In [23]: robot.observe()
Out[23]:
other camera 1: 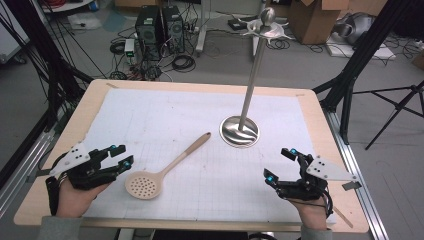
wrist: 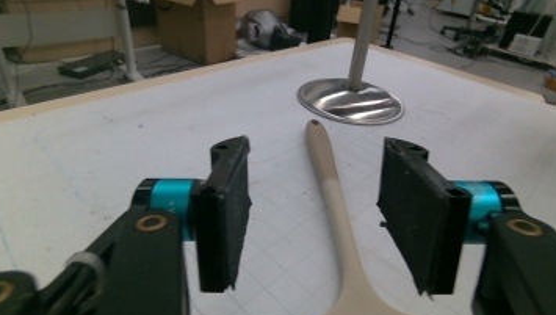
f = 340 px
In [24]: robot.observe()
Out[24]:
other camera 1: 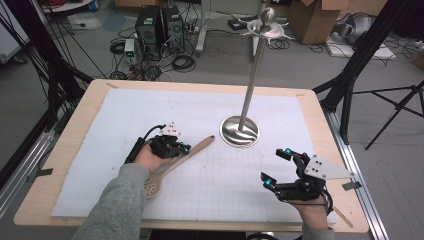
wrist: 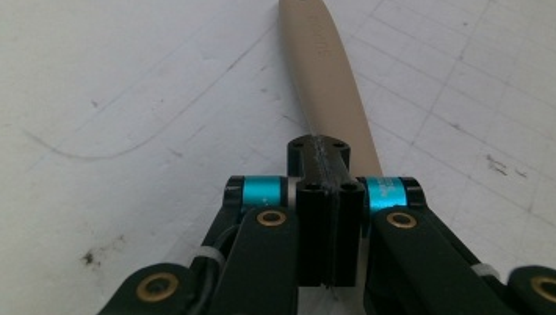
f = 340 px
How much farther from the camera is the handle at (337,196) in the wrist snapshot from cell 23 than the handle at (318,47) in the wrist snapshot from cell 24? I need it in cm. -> 16.4
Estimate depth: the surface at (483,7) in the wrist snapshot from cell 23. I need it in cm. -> 367.7
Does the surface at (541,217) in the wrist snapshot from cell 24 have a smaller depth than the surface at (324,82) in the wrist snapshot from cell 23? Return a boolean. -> True
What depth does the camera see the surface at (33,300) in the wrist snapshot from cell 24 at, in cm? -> 9.7
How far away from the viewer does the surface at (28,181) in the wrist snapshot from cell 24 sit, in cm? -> 11.4
